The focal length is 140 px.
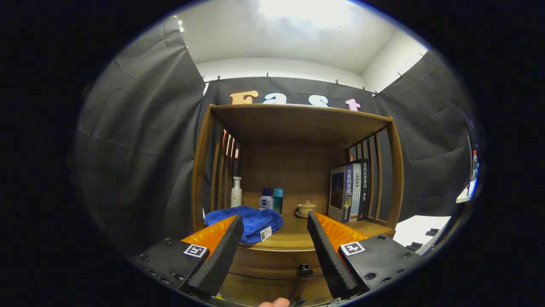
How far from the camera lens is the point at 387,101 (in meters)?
1.078

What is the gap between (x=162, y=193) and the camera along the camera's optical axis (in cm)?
78.7

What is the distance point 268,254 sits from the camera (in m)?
0.297

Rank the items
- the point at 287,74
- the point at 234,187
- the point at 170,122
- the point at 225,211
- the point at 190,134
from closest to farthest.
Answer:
the point at 225,211
the point at 234,187
the point at 170,122
the point at 190,134
the point at 287,74

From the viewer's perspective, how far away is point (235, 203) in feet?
1.884

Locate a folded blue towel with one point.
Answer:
(249, 222)

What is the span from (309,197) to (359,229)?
1.148 ft

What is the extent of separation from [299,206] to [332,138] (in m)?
0.412

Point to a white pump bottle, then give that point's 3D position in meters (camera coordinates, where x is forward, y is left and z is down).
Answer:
(236,192), at (0.589, 0.177, 0.170)

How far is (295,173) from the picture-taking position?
2.413ft

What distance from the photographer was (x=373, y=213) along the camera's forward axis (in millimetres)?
470

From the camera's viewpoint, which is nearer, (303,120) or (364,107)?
(303,120)

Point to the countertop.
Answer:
[294,238]

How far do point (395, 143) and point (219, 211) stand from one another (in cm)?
67.2

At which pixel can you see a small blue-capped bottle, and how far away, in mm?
(266, 199), 613 mm

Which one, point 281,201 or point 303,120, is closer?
point 303,120

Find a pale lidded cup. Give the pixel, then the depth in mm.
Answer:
[306,208], 614 mm

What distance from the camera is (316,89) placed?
119.7 cm

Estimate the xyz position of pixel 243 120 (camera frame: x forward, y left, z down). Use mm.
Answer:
(512, 128, -174)

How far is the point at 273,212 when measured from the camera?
1.391 feet

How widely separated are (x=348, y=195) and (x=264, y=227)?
1.245ft

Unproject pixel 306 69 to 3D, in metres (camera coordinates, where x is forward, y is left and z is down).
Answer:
(1.611, -0.449, -1.514)
